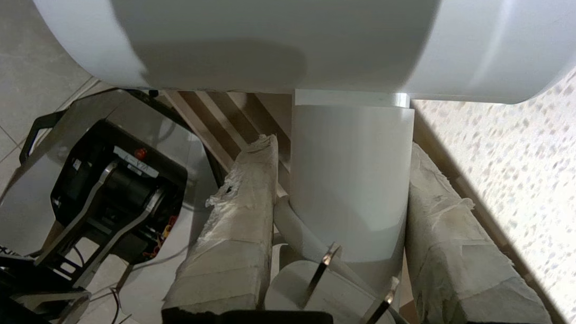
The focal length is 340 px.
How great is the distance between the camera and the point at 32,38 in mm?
1061

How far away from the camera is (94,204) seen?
967 mm

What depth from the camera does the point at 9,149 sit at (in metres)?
1.181

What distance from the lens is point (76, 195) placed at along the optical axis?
0.955 metres

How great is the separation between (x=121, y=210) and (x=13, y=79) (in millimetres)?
578

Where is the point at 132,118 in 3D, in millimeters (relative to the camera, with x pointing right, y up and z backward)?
(-380, 106, -865)

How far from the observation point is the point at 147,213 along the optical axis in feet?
3.178

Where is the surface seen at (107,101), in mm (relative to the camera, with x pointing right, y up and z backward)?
(-438, 148, -866)

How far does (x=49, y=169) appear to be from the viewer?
0.906 metres

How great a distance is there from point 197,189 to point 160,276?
0.280m

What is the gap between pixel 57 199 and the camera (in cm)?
93.9

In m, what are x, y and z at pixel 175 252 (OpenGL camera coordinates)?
(-0.300, -0.242, -0.937)

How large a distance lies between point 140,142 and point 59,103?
0.459m

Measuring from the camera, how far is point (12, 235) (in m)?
0.972

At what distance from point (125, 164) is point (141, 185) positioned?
0.067 m

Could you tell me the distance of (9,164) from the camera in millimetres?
1192

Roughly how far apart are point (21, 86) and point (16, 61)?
0.075 metres
